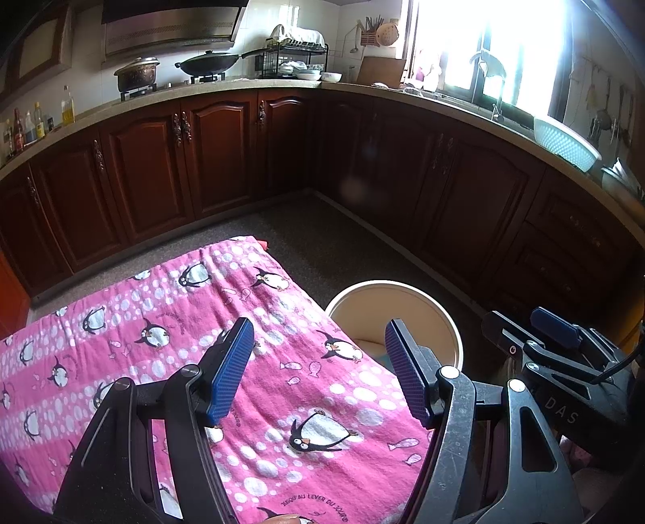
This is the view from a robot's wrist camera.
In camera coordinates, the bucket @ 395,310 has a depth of 0.517 m.
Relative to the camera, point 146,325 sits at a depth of 0.273 m.
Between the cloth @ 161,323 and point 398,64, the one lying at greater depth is point 398,64.
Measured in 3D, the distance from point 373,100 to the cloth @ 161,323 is 1.217 m.
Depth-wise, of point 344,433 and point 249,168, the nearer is point 344,433.
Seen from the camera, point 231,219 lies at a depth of 1.415 m.
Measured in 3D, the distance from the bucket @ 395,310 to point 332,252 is 0.767 m.
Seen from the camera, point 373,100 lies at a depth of 0.993 m.
